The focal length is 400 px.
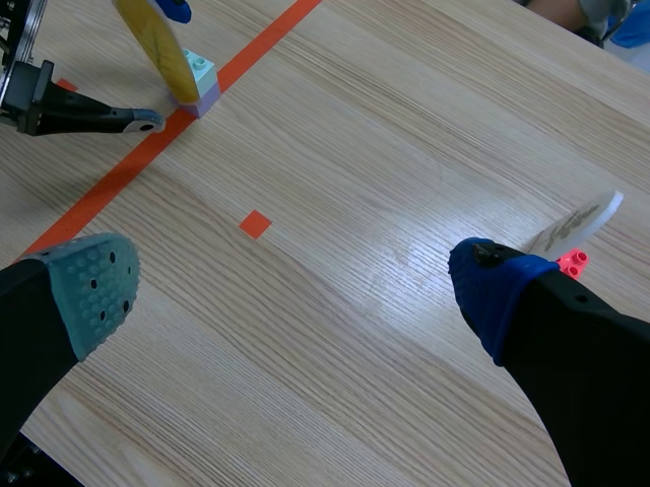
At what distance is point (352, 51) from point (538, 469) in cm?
40.0

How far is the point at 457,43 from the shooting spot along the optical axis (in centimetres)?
42.3

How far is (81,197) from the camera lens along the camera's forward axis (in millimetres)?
321

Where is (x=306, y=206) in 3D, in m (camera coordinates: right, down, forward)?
(-0.021, -0.030, 0.339)

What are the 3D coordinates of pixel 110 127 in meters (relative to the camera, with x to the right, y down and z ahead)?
(-0.154, -0.080, 0.275)

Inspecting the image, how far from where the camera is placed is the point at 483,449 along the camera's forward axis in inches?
11.19

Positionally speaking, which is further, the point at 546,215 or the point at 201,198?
the point at 546,215

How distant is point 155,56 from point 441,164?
0.833 ft

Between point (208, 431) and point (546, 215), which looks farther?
point (546, 215)

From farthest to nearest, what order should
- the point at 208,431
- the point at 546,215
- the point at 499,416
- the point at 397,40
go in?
the point at 397,40 > the point at 546,215 > the point at 499,416 > the point at 208,431

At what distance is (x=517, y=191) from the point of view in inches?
14.37

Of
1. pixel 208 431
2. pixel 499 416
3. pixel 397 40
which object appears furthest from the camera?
pixel 397 40

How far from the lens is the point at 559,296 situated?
2.96 inches

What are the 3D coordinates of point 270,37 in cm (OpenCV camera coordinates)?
(-6.1, -20.8, 40.0)

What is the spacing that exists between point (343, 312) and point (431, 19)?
0.337 meters

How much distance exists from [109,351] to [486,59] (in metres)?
0.447

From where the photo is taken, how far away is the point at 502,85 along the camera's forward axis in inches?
16.08

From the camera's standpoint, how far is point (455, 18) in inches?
17.17

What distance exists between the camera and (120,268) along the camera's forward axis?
103 mm

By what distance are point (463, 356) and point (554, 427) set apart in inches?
9.48

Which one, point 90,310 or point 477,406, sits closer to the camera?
point 90,310

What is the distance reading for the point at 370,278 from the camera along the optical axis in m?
0.322

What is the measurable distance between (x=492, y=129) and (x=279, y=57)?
22.1 cm
